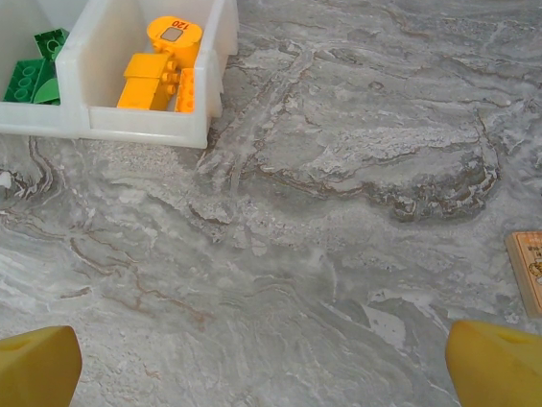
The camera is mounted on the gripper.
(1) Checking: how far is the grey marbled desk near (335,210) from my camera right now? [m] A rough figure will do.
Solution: Estimated at 0.31 m.
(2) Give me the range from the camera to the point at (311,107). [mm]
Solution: It's roughly 368 mm from the lens.
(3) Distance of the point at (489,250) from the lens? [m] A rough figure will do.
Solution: I'd say 0.29 m.
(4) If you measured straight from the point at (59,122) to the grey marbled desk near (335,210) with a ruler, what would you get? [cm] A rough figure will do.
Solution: Looks like 26 cm.
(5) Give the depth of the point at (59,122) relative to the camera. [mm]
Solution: Around 332 mm.
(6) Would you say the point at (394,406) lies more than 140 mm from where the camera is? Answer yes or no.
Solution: yes
